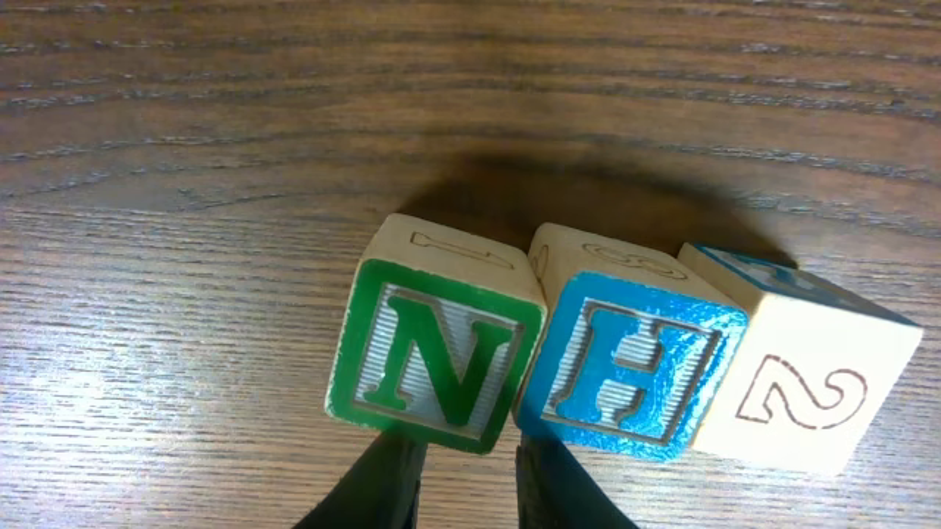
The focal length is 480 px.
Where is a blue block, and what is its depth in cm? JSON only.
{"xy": [641, 340], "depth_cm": 7.3}
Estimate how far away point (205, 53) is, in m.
0.089
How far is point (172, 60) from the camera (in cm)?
8.9
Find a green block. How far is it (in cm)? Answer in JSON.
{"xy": [438, 337], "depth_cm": 7.2}
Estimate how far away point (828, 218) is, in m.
0.099
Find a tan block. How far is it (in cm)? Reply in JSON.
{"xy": [828, 346], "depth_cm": 7.6}
